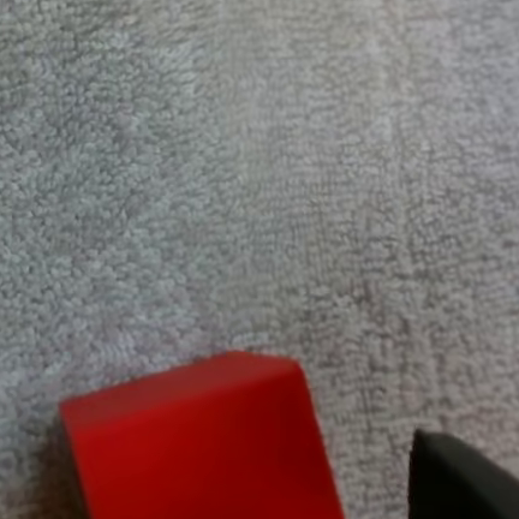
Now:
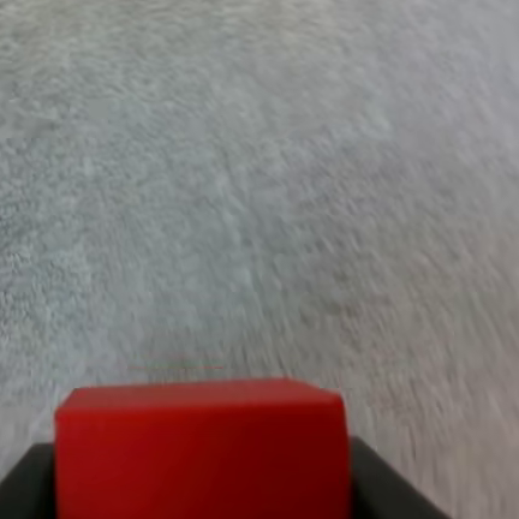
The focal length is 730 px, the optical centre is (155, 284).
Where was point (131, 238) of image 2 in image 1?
[252, 51]
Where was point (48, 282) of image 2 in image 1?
[141, 88]
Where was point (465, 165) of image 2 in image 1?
out of view
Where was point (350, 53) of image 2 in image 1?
out of view
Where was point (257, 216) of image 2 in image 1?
[413, 55]
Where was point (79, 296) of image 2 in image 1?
[176, 112]
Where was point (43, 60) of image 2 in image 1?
out of view
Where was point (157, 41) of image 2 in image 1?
out of view
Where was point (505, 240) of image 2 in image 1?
out of view
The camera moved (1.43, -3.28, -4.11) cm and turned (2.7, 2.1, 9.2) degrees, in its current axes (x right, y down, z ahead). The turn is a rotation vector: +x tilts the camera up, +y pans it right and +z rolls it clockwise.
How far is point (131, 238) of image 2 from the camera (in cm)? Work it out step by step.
Same point in image 1: (252, 51)
Lens distortion: small
With the camera's turn undone = (252, 51) rotated by (-2.7, -2.1, -9.2) degrees = (189, 79)
Parallax in y = 79 - 238 = -159 px
Pixels from centre = 79 - 284 = -205 px
Depth = (focal length · move down - pixels from centre · move ahead) / parallax = (730 · (-3.28) - (-205) · (-4.11)) / (-159) = (-2394.4 - 842.55) / (-159) = -3236.95 / (-159) = 20.4 cm
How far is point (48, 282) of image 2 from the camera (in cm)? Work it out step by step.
Same point in image 1: (141, 88)
Lens distortion: small
With the camera's turn undone = (141, 88) rotated by (-2.7, -2.1, -9.2) degrees = (86, 131)
Parallax in y = 131 - 282 = -151 px
Pixels from centre = 131 - 284 = -153 px
Depth = (focal length · move down - pixels from centre · move ahead) / parallax = (730 · (-3.28) - (-153) · (-4.11)) / (-151) = (-2394.4 - 628.83) / (-151) = -3023.23 / (-151) = 20.0 cm
